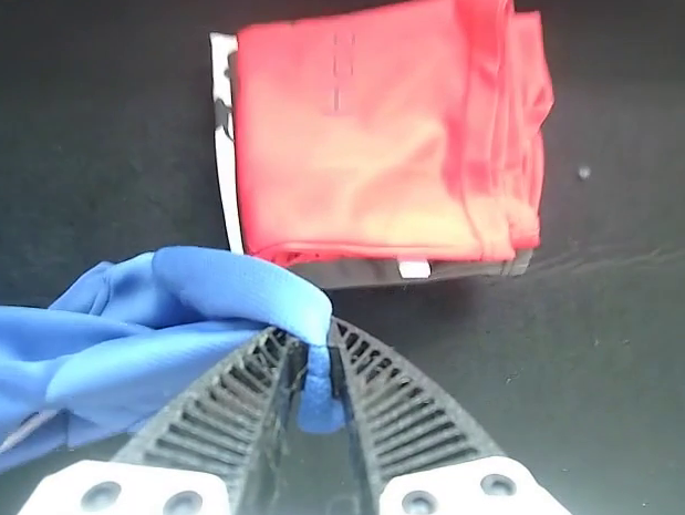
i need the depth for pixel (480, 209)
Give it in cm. 27.6
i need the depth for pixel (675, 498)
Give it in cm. 33.5
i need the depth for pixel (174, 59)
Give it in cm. 33.3
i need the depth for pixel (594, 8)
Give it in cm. 40.9
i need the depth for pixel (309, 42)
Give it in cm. 28.2
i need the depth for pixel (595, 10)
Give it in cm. 40.8
